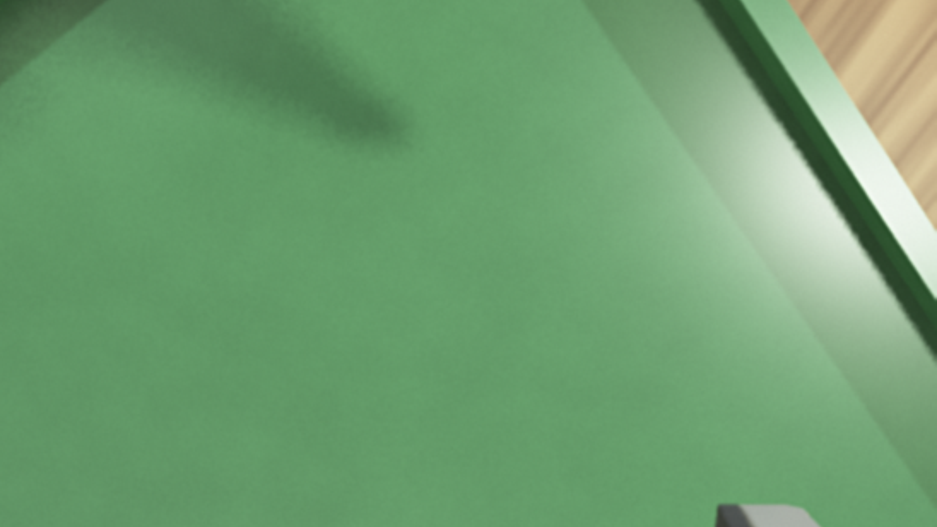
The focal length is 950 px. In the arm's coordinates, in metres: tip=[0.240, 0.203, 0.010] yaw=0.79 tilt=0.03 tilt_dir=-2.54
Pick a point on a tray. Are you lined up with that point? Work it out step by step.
Tray: pixel (378, 185)
Spot straight below the gripper: (355, 262)
Offset right in the image ~ 0.004 m
Offset up in the image ~ 0.014 m
Image right, in the arm's axes = (cos(yaw), sin(yaw)) = (cos(0.79), sin(0.79)) = (0.704, 0.710)
Image up, in the arm's axes = (-sin(yaw), cos(yaw)) = (-0.710, 0.704)
Move = offset right * image right + offset up * image up = 0.004 * (0.704, 0.710) + 0.014 * (-0.710, 0.704) = (-0.007, 0.013) m
New position = tip + move = (0.240, 0.203) + (-0.007, 0.013) = (0.233, 0.216) m
Length of the move = sqrt((-0.007)**2 + 0.013**2) = 0.015 m
Lined up (within 0.02 m)? 0.015 < 0.02, so yes
